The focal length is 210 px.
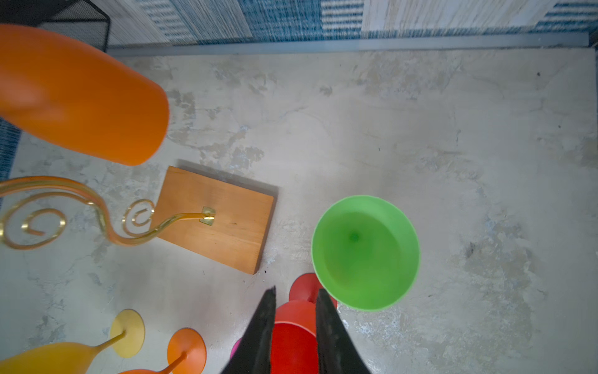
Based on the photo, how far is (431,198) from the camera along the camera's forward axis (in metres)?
0.313

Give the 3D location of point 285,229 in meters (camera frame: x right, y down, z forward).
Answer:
(-0.017, 0.070, 0.351)

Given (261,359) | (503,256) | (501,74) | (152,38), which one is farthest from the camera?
(152,38)

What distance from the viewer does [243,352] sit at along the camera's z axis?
6.2 cm

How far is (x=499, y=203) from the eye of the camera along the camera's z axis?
295 mm

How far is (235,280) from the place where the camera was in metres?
0.356

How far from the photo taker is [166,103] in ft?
0.669

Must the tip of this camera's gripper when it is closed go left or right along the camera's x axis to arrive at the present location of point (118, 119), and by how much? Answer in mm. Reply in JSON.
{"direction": "left", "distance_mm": 143}

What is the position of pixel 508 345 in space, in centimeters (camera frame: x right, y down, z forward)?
(27.6, 19.6, 27.2)

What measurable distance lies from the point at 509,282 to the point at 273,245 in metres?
0.332

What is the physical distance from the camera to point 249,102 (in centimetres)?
39.6

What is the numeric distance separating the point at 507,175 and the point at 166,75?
2.058 ft

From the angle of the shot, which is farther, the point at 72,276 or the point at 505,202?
the point at 72,276

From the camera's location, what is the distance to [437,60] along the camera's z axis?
33.8 cm

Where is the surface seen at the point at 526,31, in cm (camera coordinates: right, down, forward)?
(36.1, -22.5, 32.9)

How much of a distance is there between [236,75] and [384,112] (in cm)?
28.1

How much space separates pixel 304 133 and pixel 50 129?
29.1 cm

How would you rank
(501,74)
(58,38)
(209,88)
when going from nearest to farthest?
(58,38), (501,74), (209,88)

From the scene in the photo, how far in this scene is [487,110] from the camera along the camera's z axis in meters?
0.314

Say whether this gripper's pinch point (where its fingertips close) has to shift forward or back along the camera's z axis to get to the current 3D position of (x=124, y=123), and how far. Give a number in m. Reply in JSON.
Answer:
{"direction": "forward", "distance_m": 0.081}

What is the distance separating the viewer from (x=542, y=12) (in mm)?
302

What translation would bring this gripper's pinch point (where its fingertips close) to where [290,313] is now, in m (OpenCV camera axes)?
(-0.004, 0.058, 0.095)

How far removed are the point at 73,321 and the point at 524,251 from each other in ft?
2.537

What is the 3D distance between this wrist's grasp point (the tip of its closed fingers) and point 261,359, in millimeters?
34

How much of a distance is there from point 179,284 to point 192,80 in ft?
1.216

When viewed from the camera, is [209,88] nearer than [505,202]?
No

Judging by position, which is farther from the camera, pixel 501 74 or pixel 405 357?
pixel 501 74
